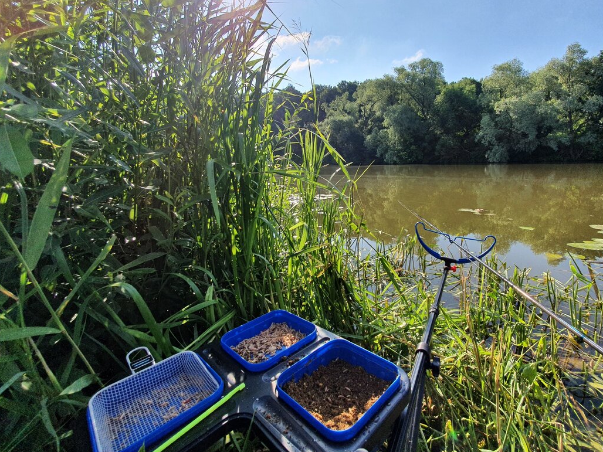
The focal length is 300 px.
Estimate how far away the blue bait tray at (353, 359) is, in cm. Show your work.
Edges: (389, 361), (322, 436)
Real size ≈ 18.0 cm
Apparent size = √((389 - 322)² + (436 - 361)²) = 101 px
Depth = focal length · real size / apparent size = 300 · 18.0 / 101 = 53.5 cm
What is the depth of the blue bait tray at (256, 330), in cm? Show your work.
Edges: (232, 358), (307, 320)
Real size ≈ 17.3 cm
Apparent size = √((307 - 232)² + (358 - 320)²) = 84 px
Depth = focal length · real size / apparent size = 300 · 17.3 / 84 = 61.8 cm
